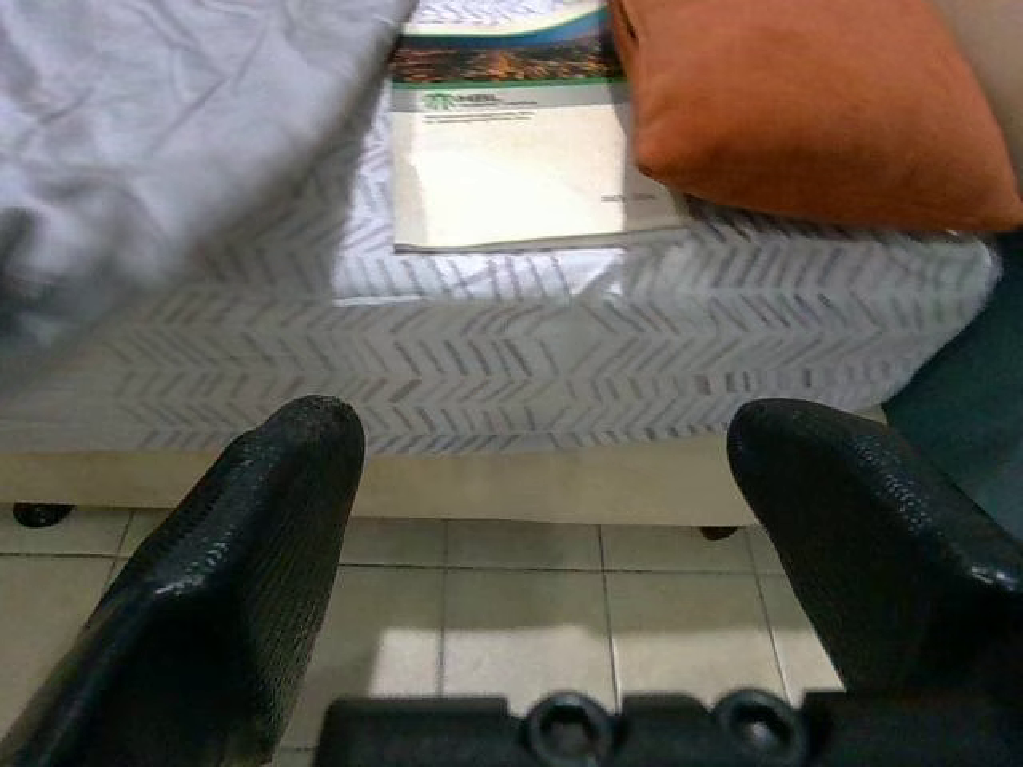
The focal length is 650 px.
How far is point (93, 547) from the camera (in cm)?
71.8
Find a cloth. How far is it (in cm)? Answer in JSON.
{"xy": [157, 119], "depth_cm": 46.8}
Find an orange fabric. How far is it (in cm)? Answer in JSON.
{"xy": [825, 111], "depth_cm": 34.9}
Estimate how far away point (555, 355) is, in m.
0.45
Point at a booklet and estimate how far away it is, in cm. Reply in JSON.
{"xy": [509, 112], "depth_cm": 49.7}
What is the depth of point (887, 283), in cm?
43.4
